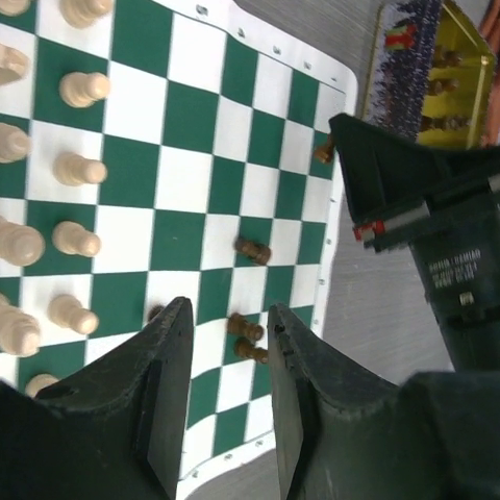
Is the board at pixel (203,132) on the gripper's line, within 2 cm?
Answer: No.
aligned with the dark brown pawn at pixel (255,250) within 5 cm?
Answer: No.
How far should I advance the hand so its fingertips are level with the dark brown pawn at pixel (255,250) in cm?
Answer: 12.5 cm.
In gripper-forward terms, how far away is the round black motor housing at pixel (476,275) from the tips in cm?
Answer: 6.9 cm.
What forward advance puts the fingertips level with the board at pixel (203,132) in cm?
Answer: 15.5 cm.
quick check: the round black motor housing at pixel (476,275) left or right of the tool tip
Answer: Right.
